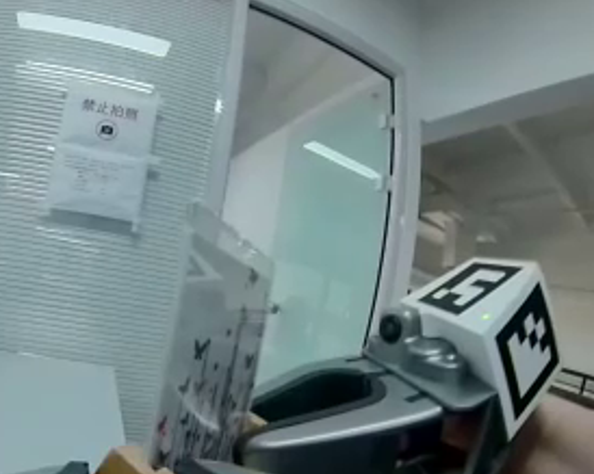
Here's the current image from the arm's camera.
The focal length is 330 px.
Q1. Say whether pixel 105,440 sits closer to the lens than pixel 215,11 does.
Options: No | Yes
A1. Yes

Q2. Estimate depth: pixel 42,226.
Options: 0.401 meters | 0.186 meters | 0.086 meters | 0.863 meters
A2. 0.863 meters

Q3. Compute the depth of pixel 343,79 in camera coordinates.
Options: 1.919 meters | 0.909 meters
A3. 1.919 meters

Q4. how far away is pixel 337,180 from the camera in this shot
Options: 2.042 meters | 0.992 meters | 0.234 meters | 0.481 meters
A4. 2.042 meters

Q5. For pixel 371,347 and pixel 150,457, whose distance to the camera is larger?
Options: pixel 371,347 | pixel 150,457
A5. pixel 371,347

